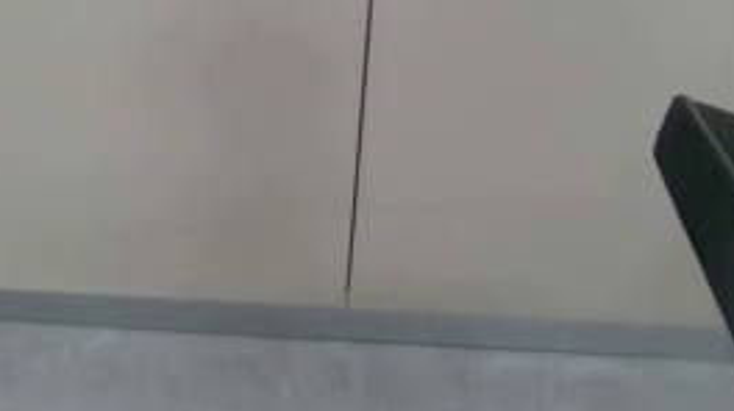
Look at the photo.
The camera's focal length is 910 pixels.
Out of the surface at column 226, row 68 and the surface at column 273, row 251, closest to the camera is the surface at column 226, row 68.
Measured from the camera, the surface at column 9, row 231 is 726 mm away.
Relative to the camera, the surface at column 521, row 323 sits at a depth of 895 mm.
